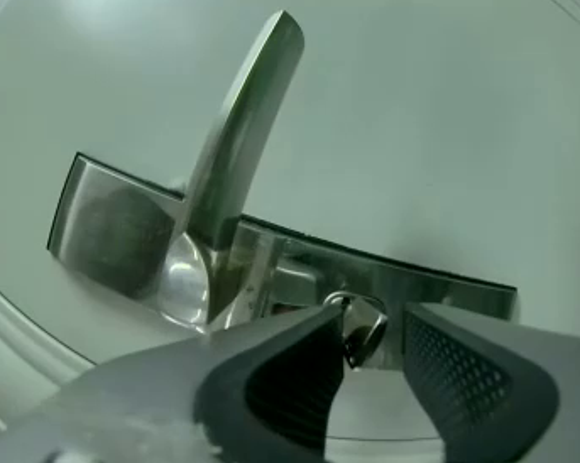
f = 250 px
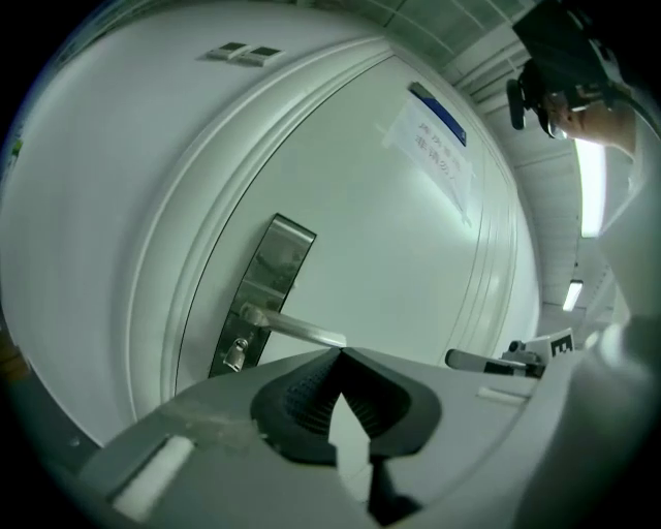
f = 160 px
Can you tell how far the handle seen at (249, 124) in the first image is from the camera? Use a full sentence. The camera is separated from the handle seen at (249, 124) in the first image by 8.6 cm.
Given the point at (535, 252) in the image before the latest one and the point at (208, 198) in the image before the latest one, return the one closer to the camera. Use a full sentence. Weighing the point at (535, 252) in the image before the latest one against the point at (208, 198) in the image before the latest one for camera distance, the nearer is the point at (208, 198) in the image before the latest one.
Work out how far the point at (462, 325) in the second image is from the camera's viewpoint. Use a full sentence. Looking through the camera, the point at (462, 325) in the second image is about 36.9 cm away.
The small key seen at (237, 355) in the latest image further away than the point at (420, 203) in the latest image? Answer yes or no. No
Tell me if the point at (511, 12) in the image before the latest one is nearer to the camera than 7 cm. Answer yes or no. No
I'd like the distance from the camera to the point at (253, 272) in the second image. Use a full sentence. The point at (253, 272) in the second image has a depth from the camera of 20.6 cm.
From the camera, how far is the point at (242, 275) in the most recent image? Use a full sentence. The point at (242, 275) in the most recent image has a depth from the camera of 20.5 cm.
